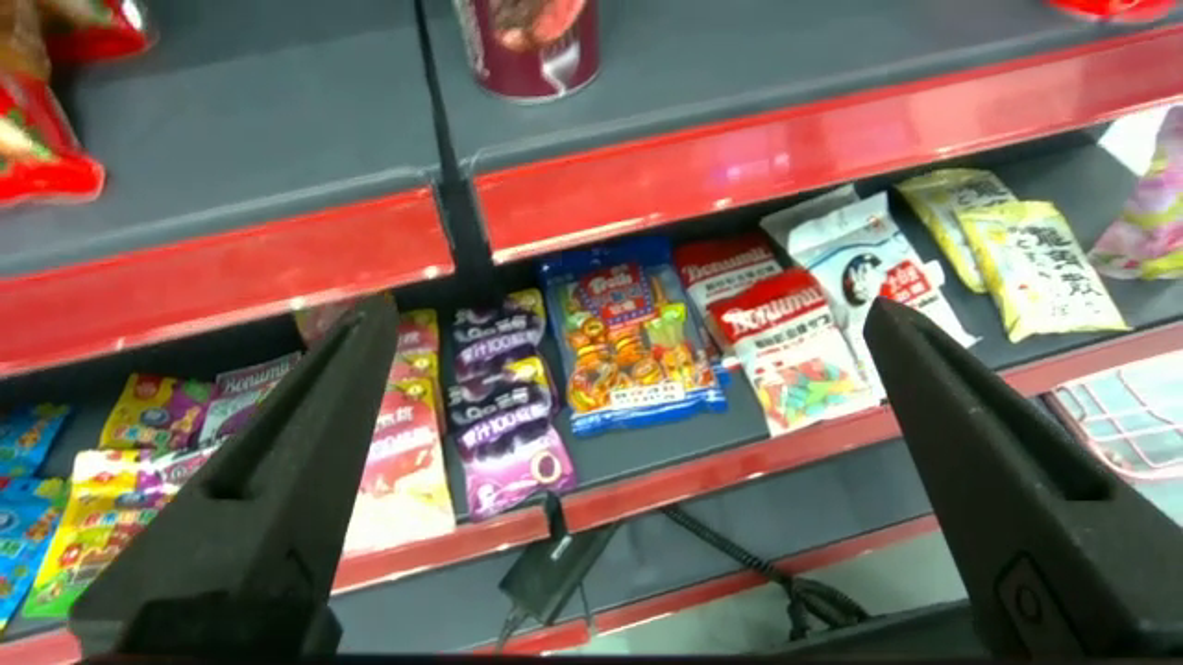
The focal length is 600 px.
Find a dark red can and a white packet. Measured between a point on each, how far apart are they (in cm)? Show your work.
Dark red can: at (531, 37), depth ≈ 26.6 cm
White packet: at (853, 248), depth ≈ 70.3 cm
Gap in the image plane ≈ 33.3 cm
Depth gap = 70.3 − 26.6 = 43.7 cm
Distance = √(gap in the image plane² + depth gap²) = √(33.3² + 43.7²) = 54.9 cm
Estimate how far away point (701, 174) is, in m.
0.282
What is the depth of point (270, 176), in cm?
27.2
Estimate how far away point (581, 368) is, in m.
0.652
